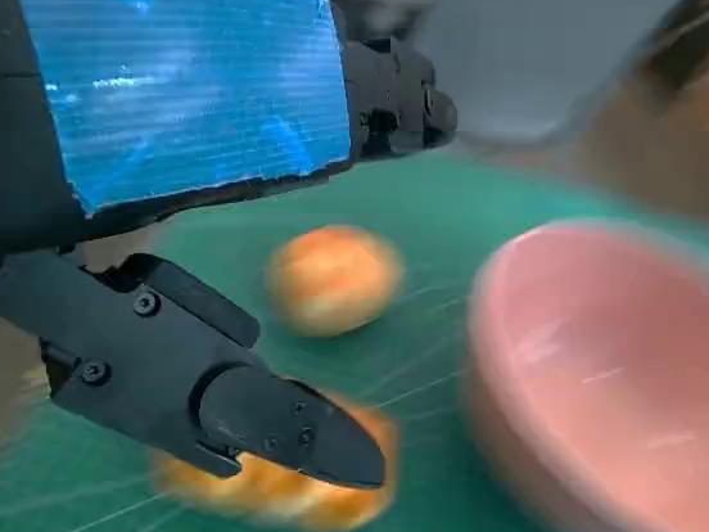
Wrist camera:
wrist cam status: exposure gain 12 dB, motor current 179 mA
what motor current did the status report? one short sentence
The reported motor current is 179 mA.
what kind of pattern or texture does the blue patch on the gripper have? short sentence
The blue patch is shiny with fine parallel lines running across it.
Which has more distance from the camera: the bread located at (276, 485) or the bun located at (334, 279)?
bun
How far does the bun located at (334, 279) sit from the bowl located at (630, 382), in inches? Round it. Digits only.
8
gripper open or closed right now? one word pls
Open
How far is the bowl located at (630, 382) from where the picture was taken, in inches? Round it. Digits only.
13
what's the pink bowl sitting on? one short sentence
The pink bowl is sitting on a green surface.
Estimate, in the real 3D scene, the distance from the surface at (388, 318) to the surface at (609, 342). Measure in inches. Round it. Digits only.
6
